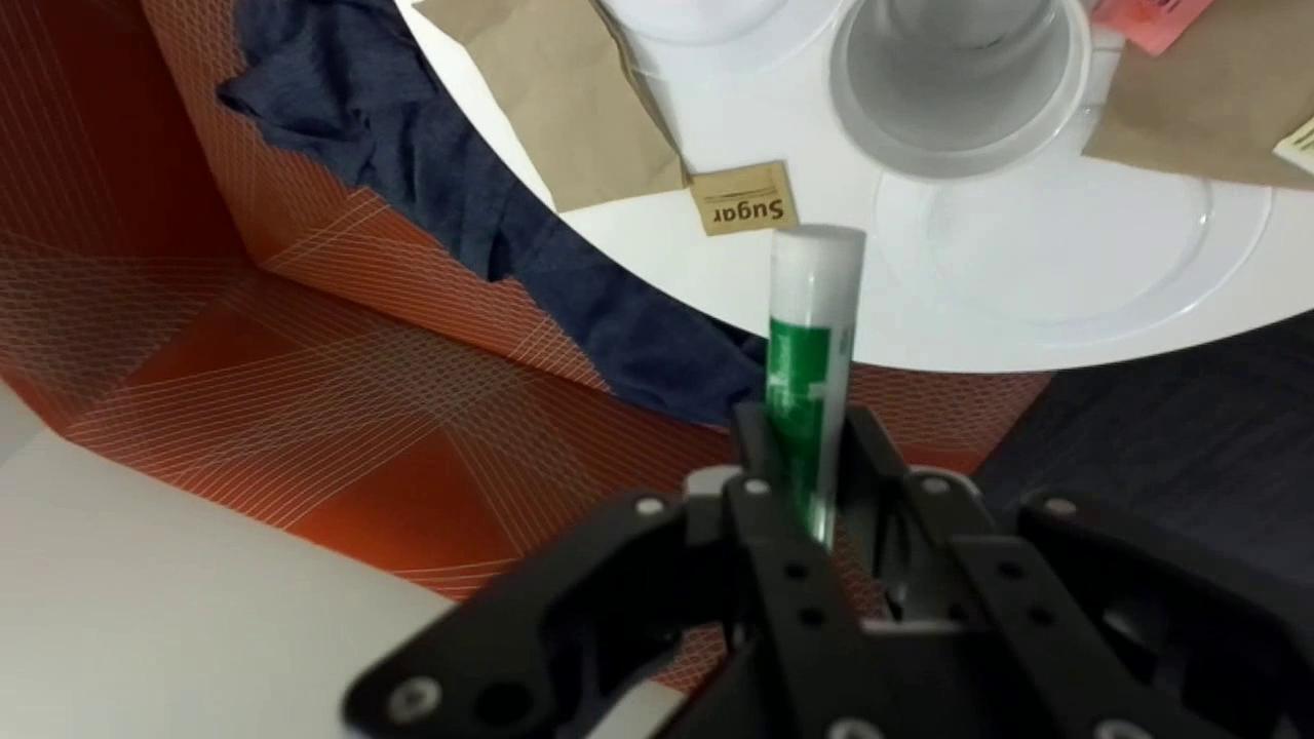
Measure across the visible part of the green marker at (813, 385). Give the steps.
Physical span ≈ 1.6 cm
Edge pixels: (765, 380), (847, 389)
Span in pixels = sqrt((847 - 765)^2 + (389 - 380)^2) = 82 px
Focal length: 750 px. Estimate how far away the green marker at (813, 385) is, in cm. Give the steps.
Distance from the camera = focal length * physical span / span in pixels = 750 * 1.6 / 82 = 14.6 cm
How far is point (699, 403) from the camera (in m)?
1.029
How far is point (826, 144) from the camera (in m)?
0.422
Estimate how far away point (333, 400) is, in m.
1.121
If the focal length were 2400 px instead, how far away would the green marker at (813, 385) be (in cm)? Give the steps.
Distance from the camera = focal length * physical span / span in pixels = 2400 * 1.6 / 82 = 46.8 cm
